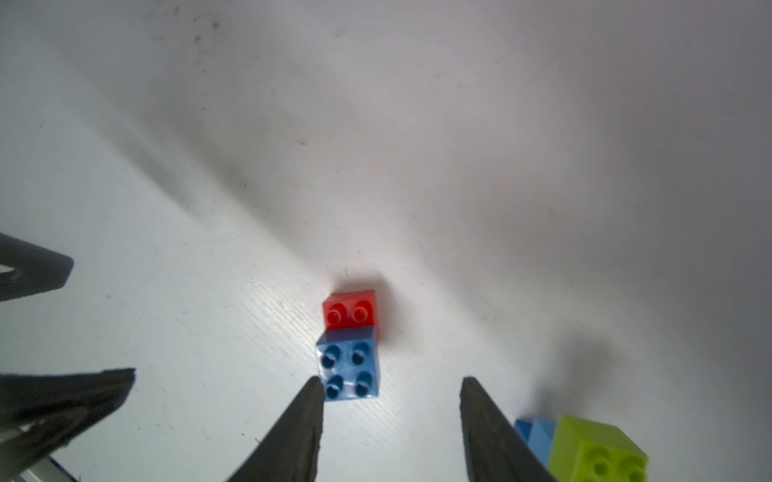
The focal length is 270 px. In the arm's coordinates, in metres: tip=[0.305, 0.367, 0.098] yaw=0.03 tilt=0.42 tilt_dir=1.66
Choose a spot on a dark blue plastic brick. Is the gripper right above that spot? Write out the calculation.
Dark blue plastic brick: pixel (347, 348)
Spot straight below the gripper: (390, 316)
Offset right in the picture ≈ -0.023 m
Offset up in the picture ≈ -0.006 m
Picture right, in the arm's axes = (cos(yaw), sin(yaw)) = (cos(0.03), sin(0.03)) = (1.000, 0.030)
Picture up, in the arm's axes = (-sin(yaw), cos(yaw)) = (-0.030, 1.000)
Move = offset right · picture right + offset up · picture up = -0.023 · (1.000, 0.030) + (-0.006) · (-0.030, 1.000) = (-0.023, -0.007) m
Goal = tip + move = (0.305, 0.367) + (-0.023, -0.007) = (0.282, 0.360) m
Distance to move = √((-0.023)² + (-0.007)²) = 0.024 m
Lined up (within 0.02 m)? 0.024 ≥ 0.02, so no
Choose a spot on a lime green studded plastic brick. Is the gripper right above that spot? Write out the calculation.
Lime green studded plastic brick: pixel (593, 454)
Spot straight below the gripper: (390, 316)
Offset right in the picture ≈ 0.096 m
Offset up in the picture ≈ -0.043 m
Picture right, in the arm's axes = (cos(yaw), sin(yaw)) = (cos(0.03), sin(0.03)) = (1.000, 0.030)
Picture up, in the arm's axes = (-sin(yaw), cos(yaw)) = (-0.030, 1.000)
Move = offset right · picture right + offset up · picture up = 0.096 · (1.000, 0.030) + (-0.043) · (-0.030, 1.000) = (0.097, -0.040) m
Goal = tip + move = (0.305, 0.367) + (0.097, -0.040) = (0.402, 0.327) m
Distance to move = √(0.097² + (-0.040)²) = 0.105 m
Lined up (within 0.02 m)? 0.105 ≥ 0.02, so no
